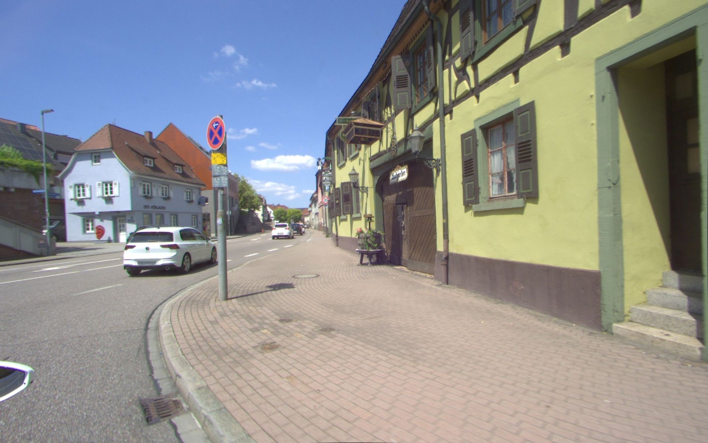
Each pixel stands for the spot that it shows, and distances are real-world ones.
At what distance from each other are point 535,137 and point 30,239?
84.3ft

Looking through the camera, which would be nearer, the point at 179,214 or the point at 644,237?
the point at 644,237

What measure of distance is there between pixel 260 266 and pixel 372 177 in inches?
199

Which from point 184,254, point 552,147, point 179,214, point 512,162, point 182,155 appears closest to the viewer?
point 552,147

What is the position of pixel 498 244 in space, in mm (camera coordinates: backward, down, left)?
(-6363, 277, -2539)

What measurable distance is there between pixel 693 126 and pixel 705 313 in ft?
7.19

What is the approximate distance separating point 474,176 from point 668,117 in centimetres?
296

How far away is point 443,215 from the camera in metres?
8.11

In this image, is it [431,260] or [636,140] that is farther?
[431,260]

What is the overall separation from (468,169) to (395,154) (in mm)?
3956

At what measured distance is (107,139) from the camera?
103 ft

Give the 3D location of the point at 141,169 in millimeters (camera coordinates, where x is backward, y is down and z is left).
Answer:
(-31724, -4935, 18664)

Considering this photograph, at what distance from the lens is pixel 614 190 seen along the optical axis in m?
4.35

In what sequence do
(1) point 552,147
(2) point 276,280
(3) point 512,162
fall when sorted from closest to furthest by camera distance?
(1) point 552,147 → (3) point 512,162 → (2) point 276,280

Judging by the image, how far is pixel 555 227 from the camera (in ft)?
17.0

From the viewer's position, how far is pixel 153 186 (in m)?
33.1

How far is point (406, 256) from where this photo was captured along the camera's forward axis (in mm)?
11300

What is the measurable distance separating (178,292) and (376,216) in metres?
7.10

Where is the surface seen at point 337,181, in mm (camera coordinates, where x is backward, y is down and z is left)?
(-18567, -2330, 842)

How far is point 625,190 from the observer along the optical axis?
173 inches

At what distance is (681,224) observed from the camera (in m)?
4.58

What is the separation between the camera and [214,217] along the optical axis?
157ft
